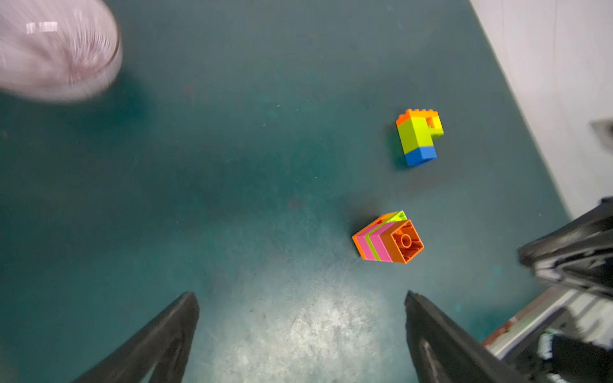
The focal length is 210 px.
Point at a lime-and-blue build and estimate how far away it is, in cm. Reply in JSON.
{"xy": [418, 124], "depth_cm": 33.6}
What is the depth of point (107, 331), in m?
0.188
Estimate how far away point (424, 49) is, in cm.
44.0
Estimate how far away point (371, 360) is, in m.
0.258
